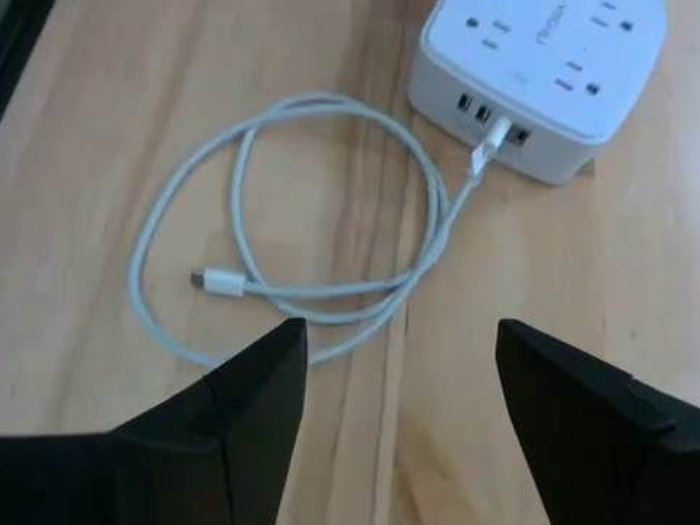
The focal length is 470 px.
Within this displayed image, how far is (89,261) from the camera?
0.686ft

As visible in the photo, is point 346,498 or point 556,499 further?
point 346,498

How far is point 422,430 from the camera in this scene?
0.640ft

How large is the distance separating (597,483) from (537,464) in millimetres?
19

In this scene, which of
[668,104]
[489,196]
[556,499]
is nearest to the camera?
[556,499]

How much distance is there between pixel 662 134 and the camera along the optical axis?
0.250 m

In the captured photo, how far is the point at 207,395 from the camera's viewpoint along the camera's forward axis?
69 mm

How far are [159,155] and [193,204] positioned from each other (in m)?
0.031

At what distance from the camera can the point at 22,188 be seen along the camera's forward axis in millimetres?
218

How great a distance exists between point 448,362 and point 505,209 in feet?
0.267

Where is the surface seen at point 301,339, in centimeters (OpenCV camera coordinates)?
(-1.0, 1.5, 9.5)

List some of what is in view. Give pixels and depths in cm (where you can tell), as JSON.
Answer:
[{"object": "white cable", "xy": [239, 219]}, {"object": "power strip", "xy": [540, 73], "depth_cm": 20.6}, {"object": "free USB plug", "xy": [216, 280], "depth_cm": 20.8}]

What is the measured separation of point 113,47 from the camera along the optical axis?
0.805 feet

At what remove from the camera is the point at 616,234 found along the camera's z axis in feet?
0.751

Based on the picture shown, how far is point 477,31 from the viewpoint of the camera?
211 millimetres

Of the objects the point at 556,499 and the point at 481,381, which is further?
the point at 481,381

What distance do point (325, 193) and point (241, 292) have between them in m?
0.061

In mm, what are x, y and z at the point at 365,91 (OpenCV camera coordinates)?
(8, -90, 247)
